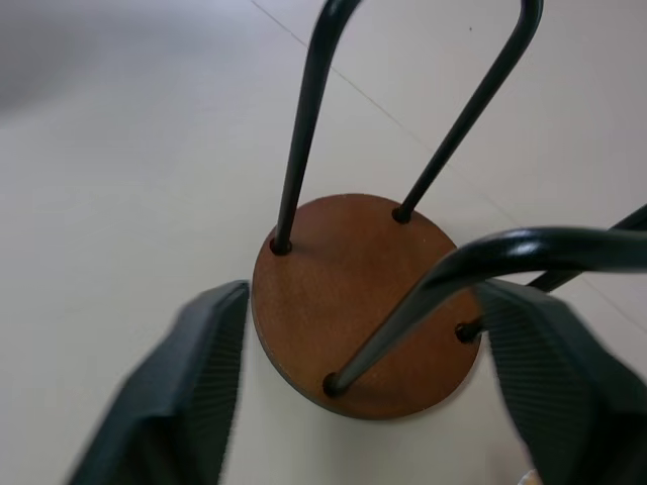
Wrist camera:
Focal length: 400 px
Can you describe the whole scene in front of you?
A round, reddish-brown disc lies on a pale surface, with thick, dark rods rising from holes near its edge. Two dark, blurry gripper fingers reach in from the bottom of the view. A thin line runs diagonally across the pale surface behind the disc.
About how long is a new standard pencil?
A new standard pencil is about 19 centimetres long.
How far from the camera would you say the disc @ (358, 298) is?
It's about 17.8 cm away.
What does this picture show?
It shows an object with a round brown base and dark, bent rods on a pale surface, seen between the fingers of a gripper.
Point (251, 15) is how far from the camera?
Roughly 28.4 cm.
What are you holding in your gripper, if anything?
Nothing clearly; the fingers look open.
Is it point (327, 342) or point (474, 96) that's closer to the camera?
I'd say point (474, 96).
